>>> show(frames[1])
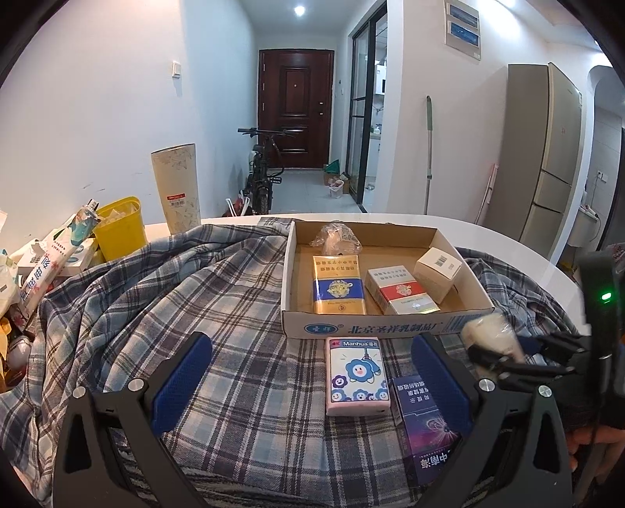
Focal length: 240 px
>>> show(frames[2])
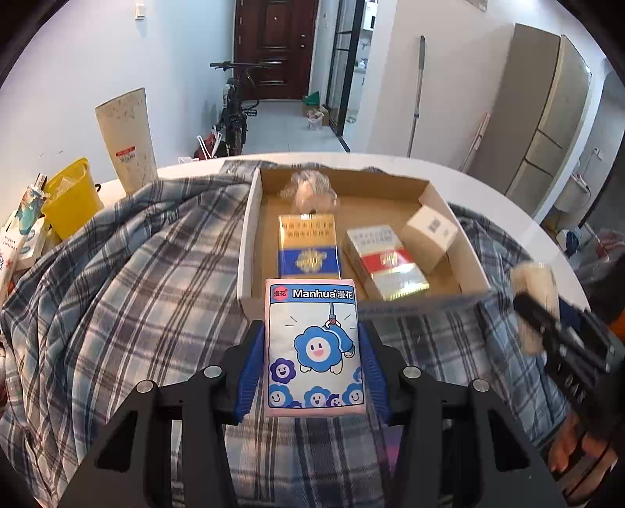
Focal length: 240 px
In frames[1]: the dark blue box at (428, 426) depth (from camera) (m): 0.135
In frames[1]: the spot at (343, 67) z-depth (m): 2.542
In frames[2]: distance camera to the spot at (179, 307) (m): 0.198
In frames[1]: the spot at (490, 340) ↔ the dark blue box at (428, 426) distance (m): 0.098
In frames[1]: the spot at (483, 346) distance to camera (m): 0.167
